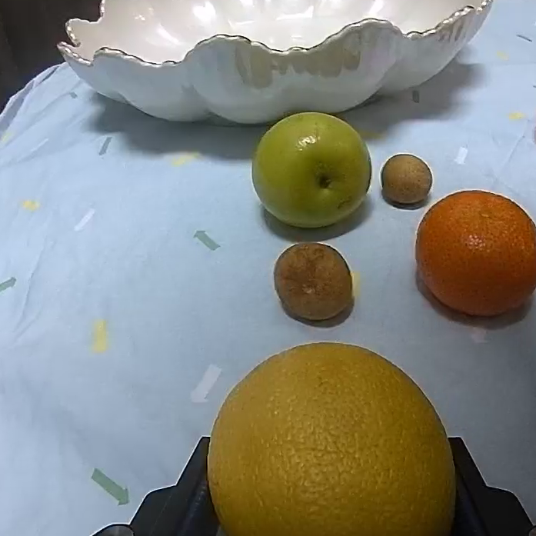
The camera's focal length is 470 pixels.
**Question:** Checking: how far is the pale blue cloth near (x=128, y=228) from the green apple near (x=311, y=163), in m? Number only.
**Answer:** 0.09

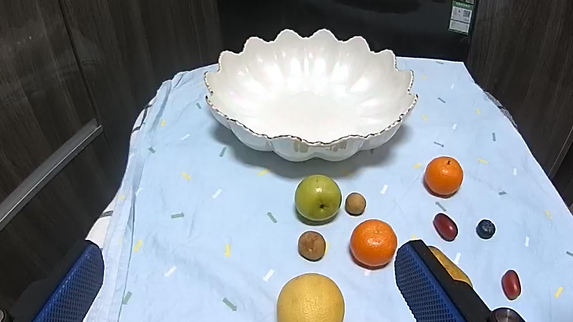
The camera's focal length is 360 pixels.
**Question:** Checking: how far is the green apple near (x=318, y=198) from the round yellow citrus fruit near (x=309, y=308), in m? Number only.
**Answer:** 0.13

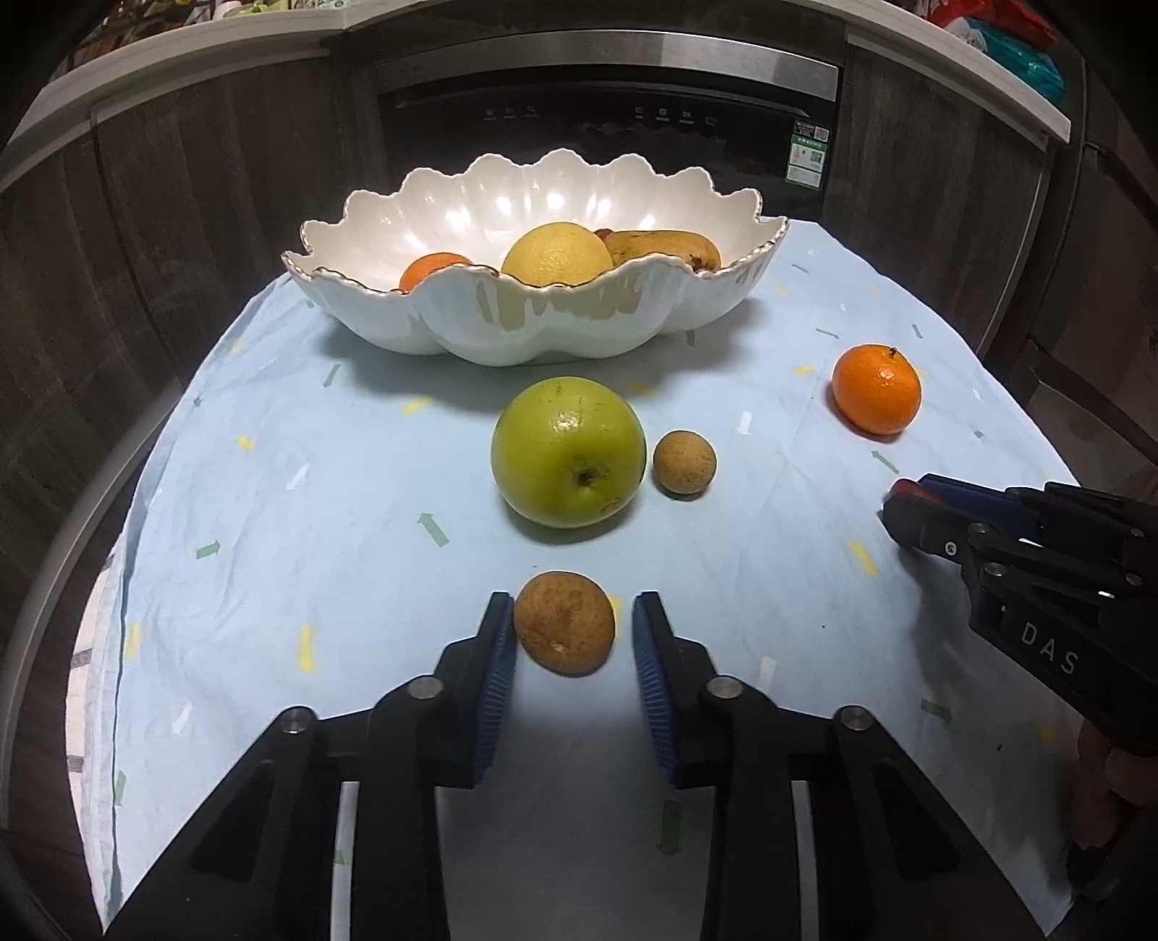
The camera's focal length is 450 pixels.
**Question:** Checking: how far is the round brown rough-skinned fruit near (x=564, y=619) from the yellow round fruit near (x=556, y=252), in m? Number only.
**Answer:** 0.15

